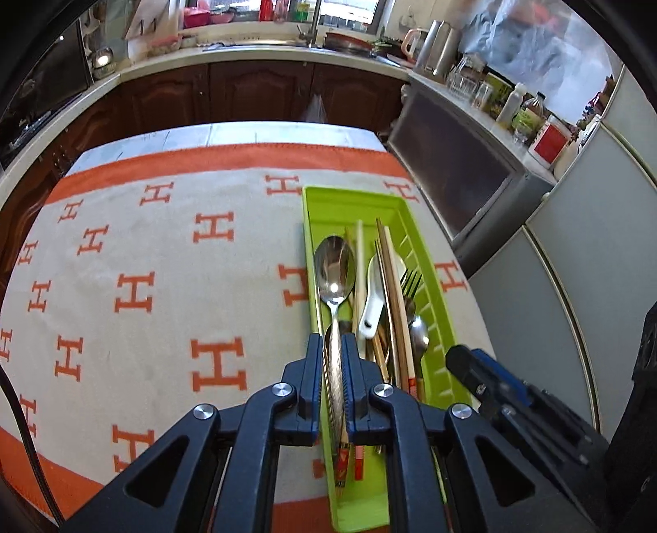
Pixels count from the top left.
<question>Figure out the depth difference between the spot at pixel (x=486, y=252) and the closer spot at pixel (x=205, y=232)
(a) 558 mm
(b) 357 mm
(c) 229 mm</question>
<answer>b</answer>
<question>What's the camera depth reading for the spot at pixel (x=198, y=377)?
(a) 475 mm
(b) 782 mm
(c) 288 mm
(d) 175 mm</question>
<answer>d</answer>
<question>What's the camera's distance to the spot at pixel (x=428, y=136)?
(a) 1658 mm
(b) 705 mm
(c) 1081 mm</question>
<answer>b</answer>
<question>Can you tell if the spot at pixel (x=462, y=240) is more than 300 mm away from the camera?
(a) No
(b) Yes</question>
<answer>b</answer>
